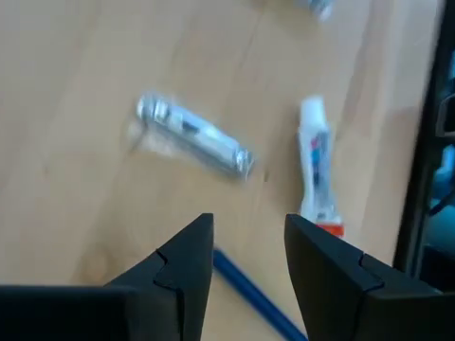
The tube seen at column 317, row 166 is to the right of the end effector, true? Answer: Yes.
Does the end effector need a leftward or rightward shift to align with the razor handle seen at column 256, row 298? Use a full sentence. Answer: With respect to the fingers, the razor handle seen at column 256, row 298 is located on the right.
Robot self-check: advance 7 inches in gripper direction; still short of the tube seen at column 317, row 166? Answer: No.
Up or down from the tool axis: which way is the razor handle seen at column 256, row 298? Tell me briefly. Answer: Move down.
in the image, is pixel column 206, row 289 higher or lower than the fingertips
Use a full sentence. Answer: Pixel column 206, row 289 is lower in the image.
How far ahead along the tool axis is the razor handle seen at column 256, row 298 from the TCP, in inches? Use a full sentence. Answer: The approach-axis offset between the TCP and the razor handle seen at column 256, row 298 is 2.2 inches.
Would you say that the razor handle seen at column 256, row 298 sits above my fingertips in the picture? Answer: No.
